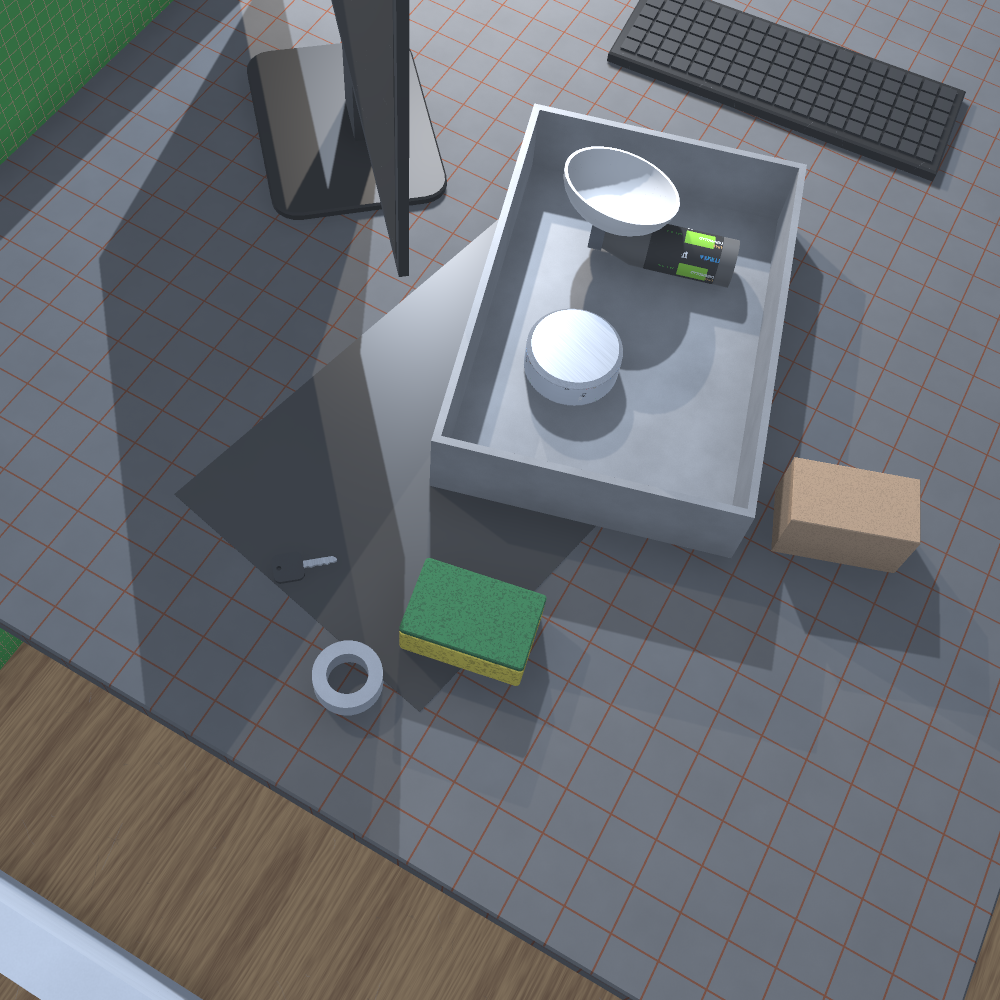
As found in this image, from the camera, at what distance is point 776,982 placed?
0.833 metres

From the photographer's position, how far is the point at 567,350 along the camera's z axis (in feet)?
3.359

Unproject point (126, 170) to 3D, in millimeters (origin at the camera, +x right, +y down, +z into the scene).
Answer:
(-358, -316, 1132)

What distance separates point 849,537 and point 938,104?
55.1cm

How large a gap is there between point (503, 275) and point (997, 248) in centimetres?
49.3

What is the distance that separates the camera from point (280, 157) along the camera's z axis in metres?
1.140

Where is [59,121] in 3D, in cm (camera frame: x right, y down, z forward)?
(-43.1, -37.0, 115.5)

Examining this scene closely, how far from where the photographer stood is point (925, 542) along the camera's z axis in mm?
1005

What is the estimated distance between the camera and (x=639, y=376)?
105.9 centimetres

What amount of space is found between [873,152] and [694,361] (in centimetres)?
33.0

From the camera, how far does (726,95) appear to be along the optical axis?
121.7 centimetres

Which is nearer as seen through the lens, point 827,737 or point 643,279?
point 827,737

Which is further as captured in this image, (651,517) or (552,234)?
(552,234)

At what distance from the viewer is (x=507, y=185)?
115.7 cm

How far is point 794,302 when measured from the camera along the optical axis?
1115 mm

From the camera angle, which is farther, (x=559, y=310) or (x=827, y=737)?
(x=559, y=310)

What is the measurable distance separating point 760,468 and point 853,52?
0.579m
